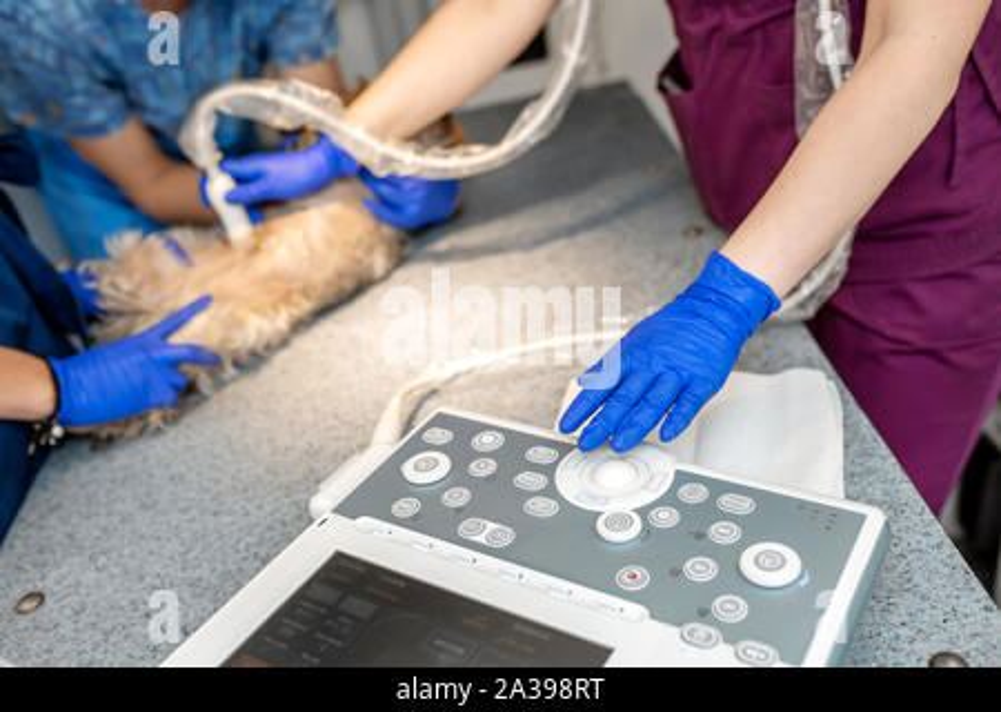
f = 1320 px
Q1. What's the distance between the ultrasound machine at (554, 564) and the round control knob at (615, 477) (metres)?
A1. 0.085 m

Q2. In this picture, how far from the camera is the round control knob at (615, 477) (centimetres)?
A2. 89.3 cm

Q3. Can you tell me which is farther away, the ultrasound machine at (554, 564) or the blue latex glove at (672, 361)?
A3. the blue latex glove

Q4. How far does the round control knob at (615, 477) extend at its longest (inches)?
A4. 3.1 in

